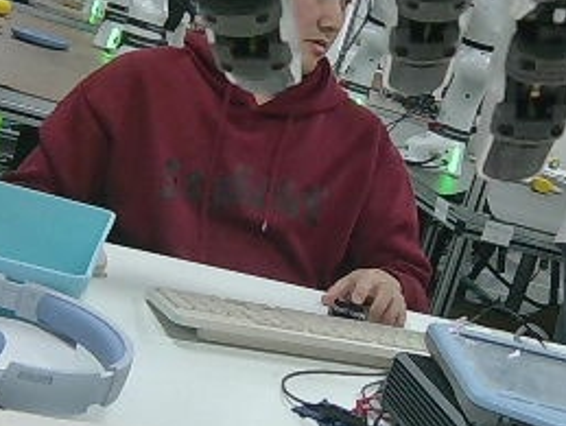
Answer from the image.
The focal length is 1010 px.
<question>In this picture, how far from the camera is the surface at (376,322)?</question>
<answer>100.0 cm.</answer>
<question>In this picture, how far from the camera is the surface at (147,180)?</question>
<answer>111.9 cm.</answer>
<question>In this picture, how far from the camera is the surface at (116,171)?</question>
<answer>112.8 cm.</answer>
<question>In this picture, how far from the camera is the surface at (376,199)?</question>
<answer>118.2 cm.</answer>
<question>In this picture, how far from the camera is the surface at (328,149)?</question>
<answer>115.5 cm.</answer>
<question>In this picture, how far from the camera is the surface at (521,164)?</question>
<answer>25.3 cm.</answer>
